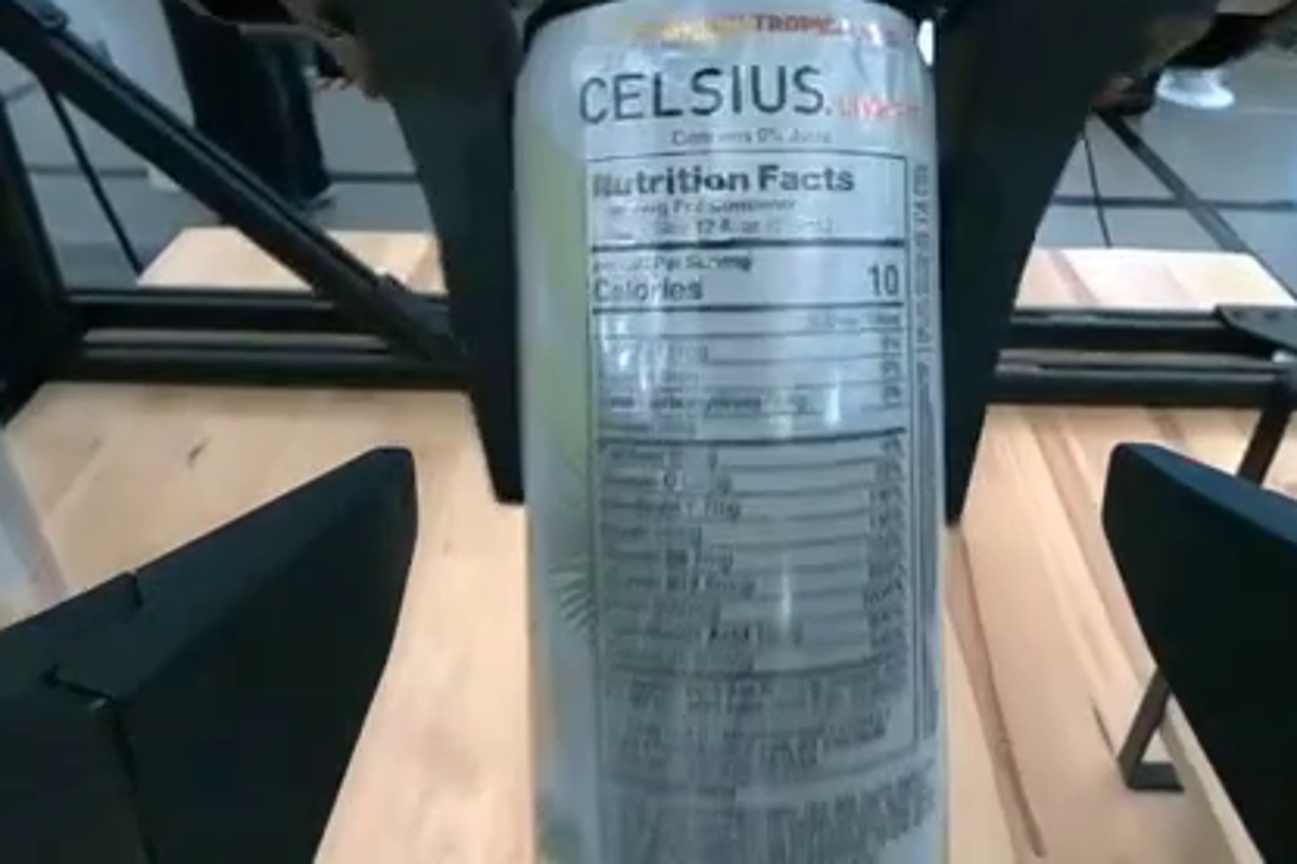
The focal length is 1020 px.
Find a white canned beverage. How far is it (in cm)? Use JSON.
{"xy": [731, 335], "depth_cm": 11.5}
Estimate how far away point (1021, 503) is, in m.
0.494
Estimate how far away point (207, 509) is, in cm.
47.8
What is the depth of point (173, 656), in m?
0.063
